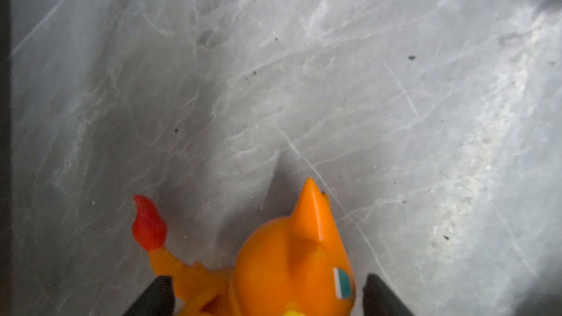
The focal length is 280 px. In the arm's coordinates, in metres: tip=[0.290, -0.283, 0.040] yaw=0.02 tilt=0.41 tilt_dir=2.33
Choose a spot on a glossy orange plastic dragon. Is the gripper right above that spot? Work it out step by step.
Glossy orange plastic dragon: at (280, 306)
Going straight down, the gripper lands at: (269, 289)
Gap right in the image: about 0.007 m
Gap up in the image: about 0.006 m (as if seen from straight overhead; perspective puts the point's pixel below the landing spot)
Image right, in the arm's axes = (cos(yaw), sin(yaw)) = (cos(0.02), sin(0.02)) = (1.000, 0.020)
Image up, in the arm's axes = (-sin(yaw), cos(yaw)) = (-0.020, 1.000)
Move = gap right * image right + gap up * image up = 0.007 * (1.000, 0.020) + 0.006 * (-0.020, 1.000) = (0.007, 0.006) m
Goal = tip + move = (0.290, -0.283) + (0.007, 0.006) = (0.297, -0.277) m
Distance to move = sqrt(0.007^2 + 0.006^2) = 0.009 m
Lined up (within 0.02 m)? 0.009 < 0.02, so yes
